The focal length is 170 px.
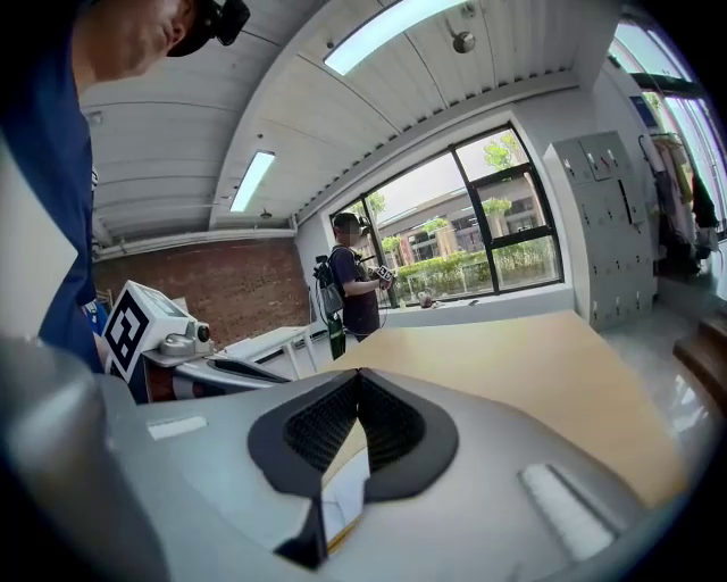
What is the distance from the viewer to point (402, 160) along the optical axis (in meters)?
2.071

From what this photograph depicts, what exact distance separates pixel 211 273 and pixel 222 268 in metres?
0.202

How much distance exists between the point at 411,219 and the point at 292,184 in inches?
77.80

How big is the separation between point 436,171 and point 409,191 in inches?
20.20

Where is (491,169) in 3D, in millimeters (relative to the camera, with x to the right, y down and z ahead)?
(1650, -1480, 1647)

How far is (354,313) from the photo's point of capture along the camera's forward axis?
1.200 metres

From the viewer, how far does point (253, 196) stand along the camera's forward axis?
225.0 cm

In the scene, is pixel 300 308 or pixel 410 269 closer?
pixel 410 269

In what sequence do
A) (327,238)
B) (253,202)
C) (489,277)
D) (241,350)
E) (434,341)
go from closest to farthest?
(434,341) → (241,350) → (489,277) → (253,202) → (327,238)

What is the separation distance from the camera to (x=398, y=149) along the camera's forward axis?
1.927 m

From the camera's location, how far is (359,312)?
1199 mm

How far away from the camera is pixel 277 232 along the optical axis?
3.174 metres

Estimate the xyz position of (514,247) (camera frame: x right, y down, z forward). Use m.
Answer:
(1.920, -0.477, 1.735)

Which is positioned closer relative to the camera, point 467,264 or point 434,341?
point 434,341

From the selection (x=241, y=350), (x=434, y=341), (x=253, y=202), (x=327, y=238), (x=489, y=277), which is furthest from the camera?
(x=327, y=238)

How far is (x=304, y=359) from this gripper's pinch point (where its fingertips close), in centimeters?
291.3

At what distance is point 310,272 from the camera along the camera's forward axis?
3759mm

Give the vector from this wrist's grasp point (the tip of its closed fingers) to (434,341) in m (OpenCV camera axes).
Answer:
(0.299, 0.181, 0.545)

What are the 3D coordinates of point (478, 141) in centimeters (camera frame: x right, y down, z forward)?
(154.3, -191.4, 161.4)

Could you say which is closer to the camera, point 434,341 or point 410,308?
point 434,341

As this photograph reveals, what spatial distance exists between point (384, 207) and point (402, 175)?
59.6 centimetres

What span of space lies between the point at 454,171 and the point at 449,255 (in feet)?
3.951

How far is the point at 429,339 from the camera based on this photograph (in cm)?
68.7

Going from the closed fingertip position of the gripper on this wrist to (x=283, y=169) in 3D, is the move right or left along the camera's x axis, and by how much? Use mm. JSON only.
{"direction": "left", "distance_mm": 1091}

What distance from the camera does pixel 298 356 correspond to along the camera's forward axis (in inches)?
108.93

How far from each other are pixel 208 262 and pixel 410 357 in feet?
11.374

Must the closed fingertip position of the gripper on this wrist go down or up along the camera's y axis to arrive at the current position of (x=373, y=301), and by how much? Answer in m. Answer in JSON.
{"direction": "down", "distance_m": 0.074}
